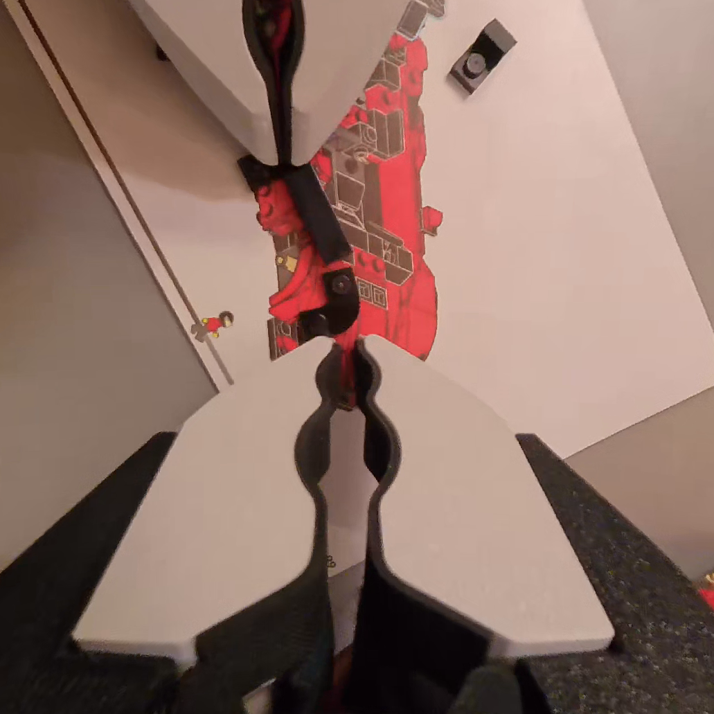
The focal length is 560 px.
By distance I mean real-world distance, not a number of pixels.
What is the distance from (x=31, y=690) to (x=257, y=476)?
0.125 ft

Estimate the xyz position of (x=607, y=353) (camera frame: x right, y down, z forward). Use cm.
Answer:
(6.9, -0.1, 15.3)

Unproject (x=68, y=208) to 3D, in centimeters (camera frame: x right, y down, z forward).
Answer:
(-7.1, -3.6, 13.9)

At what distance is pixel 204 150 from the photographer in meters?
0.140

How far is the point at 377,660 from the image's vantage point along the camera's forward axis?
0.157 m

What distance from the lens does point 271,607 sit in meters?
0.067

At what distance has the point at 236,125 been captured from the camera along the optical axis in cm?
12.4

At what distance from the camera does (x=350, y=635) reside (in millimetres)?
156

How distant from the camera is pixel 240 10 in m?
0.103

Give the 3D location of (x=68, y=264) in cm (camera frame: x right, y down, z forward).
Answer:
(-7.2, -2.3, 14.1)

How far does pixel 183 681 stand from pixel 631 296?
142 millimetres

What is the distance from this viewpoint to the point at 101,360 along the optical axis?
144 millimetres

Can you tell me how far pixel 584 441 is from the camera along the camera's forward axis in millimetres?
155

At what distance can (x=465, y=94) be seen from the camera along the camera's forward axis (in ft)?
0.470
